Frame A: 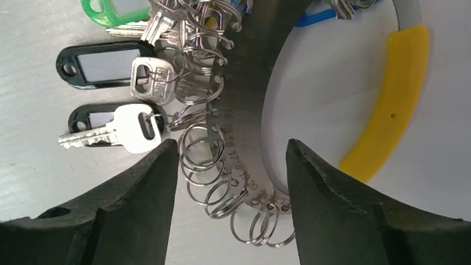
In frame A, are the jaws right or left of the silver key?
right
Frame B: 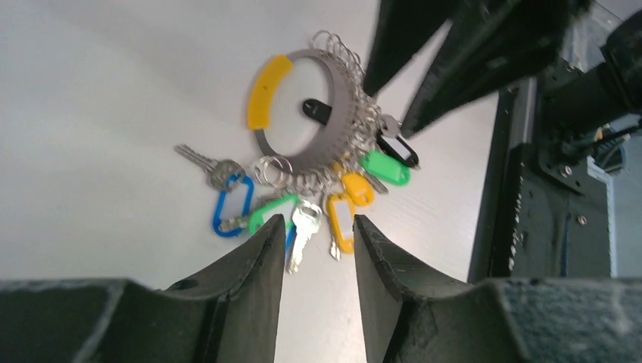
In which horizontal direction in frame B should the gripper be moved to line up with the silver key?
left
